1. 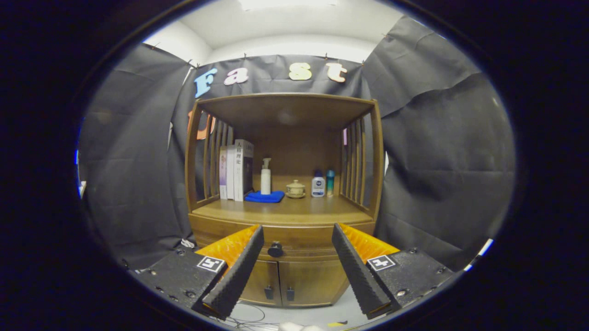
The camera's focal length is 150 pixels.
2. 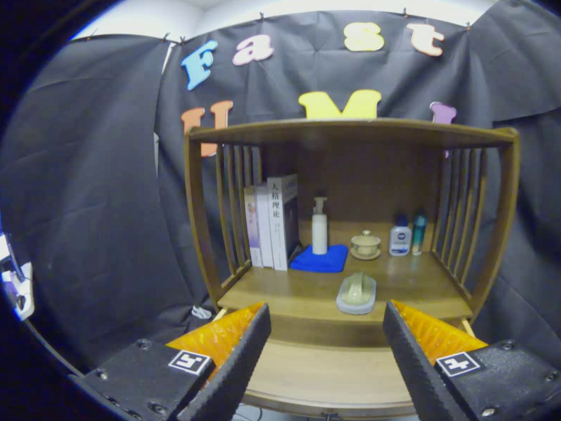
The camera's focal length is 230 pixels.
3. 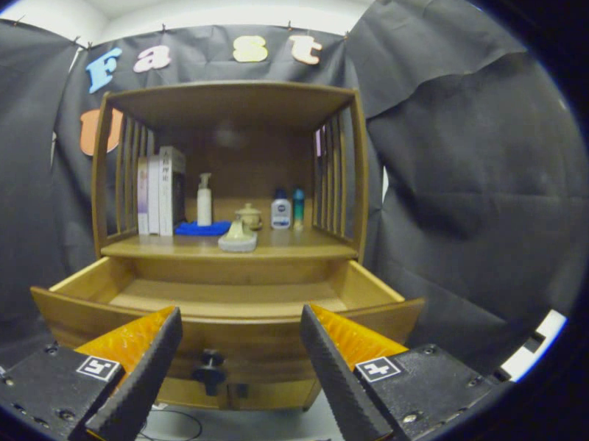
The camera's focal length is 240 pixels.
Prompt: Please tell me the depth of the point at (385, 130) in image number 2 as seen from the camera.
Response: 32.0 cm.

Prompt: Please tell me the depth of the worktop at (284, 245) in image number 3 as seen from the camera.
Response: 52.6 cm.

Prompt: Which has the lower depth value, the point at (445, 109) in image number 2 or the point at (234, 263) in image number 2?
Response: The point at (234, 263) in image number 2.

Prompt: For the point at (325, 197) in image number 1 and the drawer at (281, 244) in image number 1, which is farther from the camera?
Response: The point at (325, 197) in image number 1.

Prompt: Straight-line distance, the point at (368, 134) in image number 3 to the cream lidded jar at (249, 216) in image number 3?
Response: 83.6 cm.

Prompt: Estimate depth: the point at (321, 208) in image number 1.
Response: 49.3 cm.

